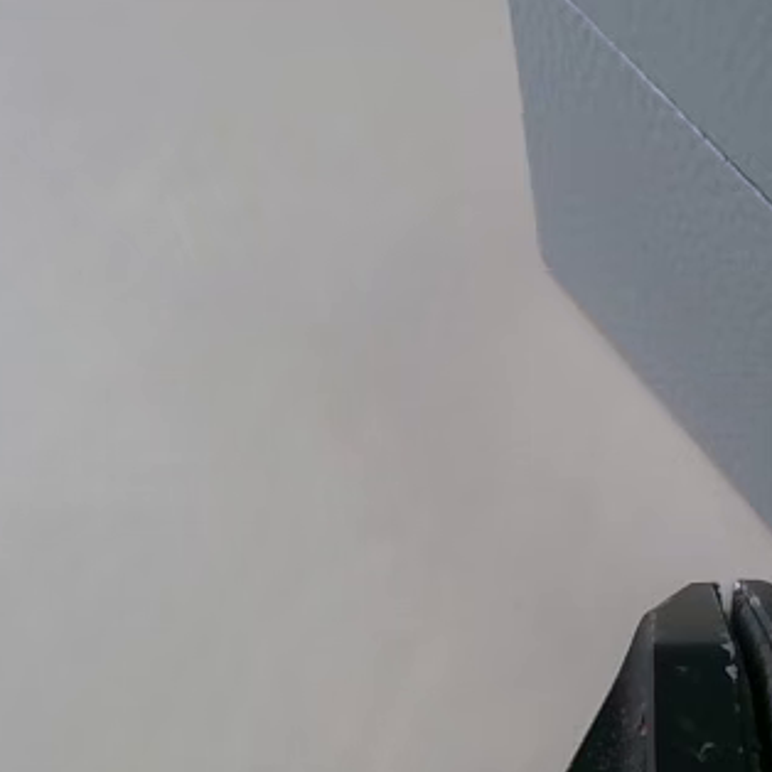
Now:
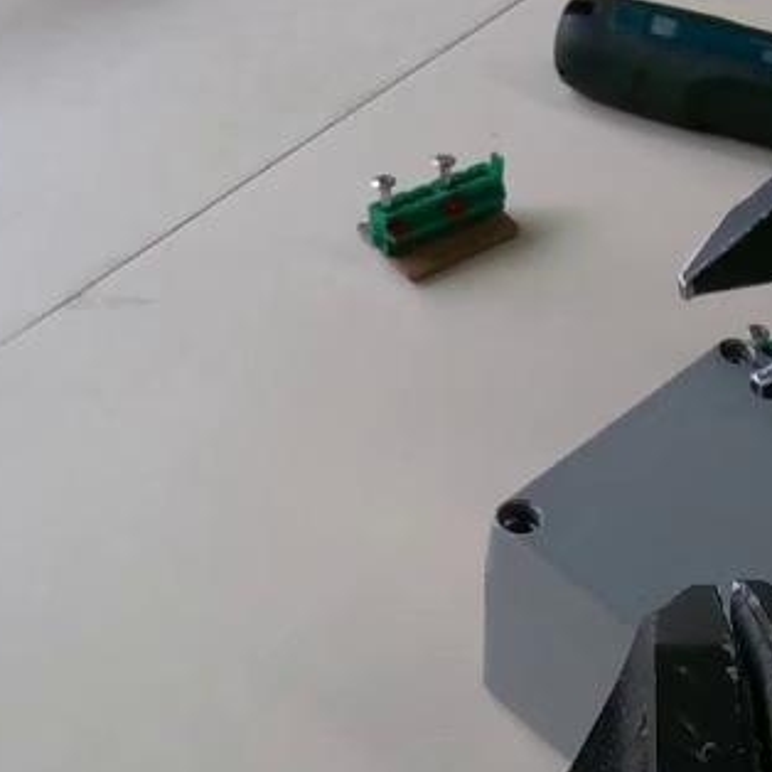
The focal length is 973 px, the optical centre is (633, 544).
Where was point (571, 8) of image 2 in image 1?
out of view
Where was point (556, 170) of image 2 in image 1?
out of view
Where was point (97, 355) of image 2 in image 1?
out of view
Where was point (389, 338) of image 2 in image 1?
out of view
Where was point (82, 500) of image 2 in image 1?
out of view
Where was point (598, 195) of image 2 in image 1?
out of view
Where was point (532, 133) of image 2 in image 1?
out of view
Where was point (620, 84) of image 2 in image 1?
out of view
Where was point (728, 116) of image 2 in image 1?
out of view
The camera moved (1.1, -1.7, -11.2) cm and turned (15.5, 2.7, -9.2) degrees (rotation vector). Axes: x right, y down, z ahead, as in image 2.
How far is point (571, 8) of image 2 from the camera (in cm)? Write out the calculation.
In image 1: out of view, so can't triangulate
Depth by eye ≈ 35.4 cm
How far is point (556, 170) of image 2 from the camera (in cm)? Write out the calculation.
In image 1: out of view, so can't triangulate
Depth by eye ≈ 34.2 cm
